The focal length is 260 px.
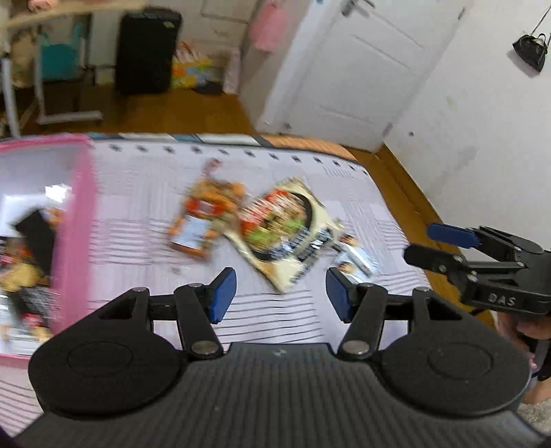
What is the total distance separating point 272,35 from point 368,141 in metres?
0.980

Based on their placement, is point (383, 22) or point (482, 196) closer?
point (383, 22)

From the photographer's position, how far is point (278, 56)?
1118mm

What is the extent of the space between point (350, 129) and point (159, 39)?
1.269 m

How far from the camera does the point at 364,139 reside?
65.48 inches

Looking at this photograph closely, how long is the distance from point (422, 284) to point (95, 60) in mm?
1823

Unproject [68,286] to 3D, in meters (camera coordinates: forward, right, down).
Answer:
(0.170, -0.194, 0.066)

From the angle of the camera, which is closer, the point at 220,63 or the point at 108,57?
the point at 108,57

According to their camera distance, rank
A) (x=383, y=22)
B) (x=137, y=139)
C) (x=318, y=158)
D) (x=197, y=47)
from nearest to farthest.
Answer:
(x=137, y=139), (x=318, y=158), (x=383, y=22), (x=197, y=47)

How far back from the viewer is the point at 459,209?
125.4cm

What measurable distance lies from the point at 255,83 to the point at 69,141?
1.292m

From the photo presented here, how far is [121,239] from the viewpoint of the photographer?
301 mm

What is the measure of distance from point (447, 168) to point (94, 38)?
7.297 feet

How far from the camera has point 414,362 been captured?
0.157 ft

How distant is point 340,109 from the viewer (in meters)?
1.409

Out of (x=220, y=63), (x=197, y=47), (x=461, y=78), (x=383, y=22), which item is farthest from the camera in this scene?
(x=220, y=63)

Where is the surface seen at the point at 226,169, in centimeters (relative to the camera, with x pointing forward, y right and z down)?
(46.0, -9.6, -8.3)

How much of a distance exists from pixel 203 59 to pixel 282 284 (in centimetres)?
158.3

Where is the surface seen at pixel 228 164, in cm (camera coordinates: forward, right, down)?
(46.9, -9.4, -9.3)

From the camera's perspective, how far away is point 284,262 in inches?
13.61

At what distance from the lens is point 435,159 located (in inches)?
54.49

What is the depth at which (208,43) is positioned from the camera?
53.11 inches

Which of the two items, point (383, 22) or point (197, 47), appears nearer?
point (383, 22)
